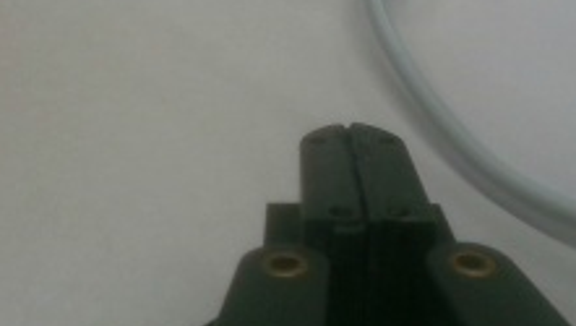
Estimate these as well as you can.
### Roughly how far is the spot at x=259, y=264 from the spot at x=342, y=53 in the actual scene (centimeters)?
About 14.5 centimeters, straight-line.

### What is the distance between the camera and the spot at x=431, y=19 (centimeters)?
Maybe 21.3 centimeters.

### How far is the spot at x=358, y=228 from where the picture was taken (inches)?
Approximately 3.3 inches.

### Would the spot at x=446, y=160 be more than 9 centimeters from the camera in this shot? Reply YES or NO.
YES

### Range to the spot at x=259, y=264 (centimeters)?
7.5 centimeters, roughly.

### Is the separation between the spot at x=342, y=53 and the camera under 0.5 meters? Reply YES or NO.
YES

